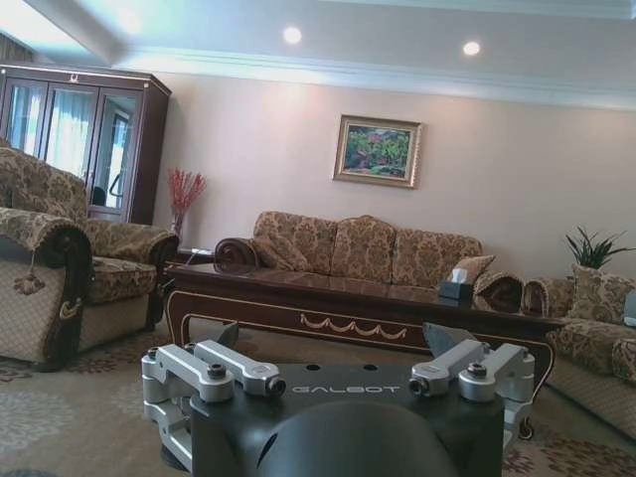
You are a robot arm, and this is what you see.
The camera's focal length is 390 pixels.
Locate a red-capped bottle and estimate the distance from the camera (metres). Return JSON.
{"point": null, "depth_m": null}
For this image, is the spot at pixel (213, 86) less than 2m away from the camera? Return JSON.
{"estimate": false}
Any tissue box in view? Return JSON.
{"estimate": true}
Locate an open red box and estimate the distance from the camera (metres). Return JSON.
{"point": null, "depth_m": null}
